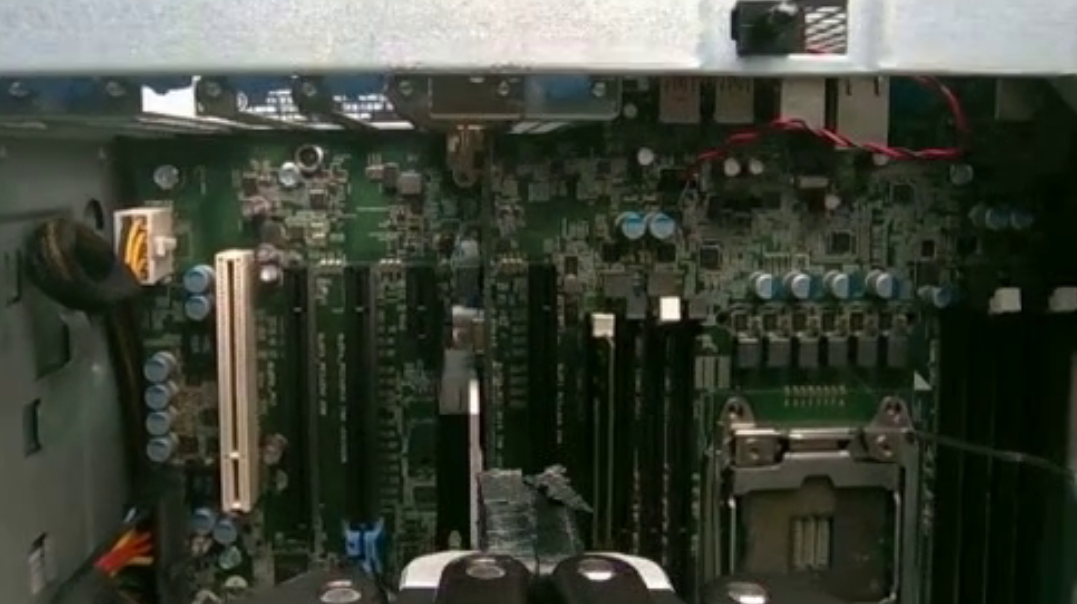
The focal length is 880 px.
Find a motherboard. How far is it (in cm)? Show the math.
Position in the image: (652, 308)
Opposite edges: (146, 344), (935, 344)
Span in pixels = 935 - 146 = 789 px
Actual span ≈ 27.2 cm
Distance from the camera = focal length * actual span / span in pixels = 880 * 27.2 / 789 = 30.3 cm
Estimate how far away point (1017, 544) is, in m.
0.309
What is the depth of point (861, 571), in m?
0.308
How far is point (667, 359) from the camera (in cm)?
29.8
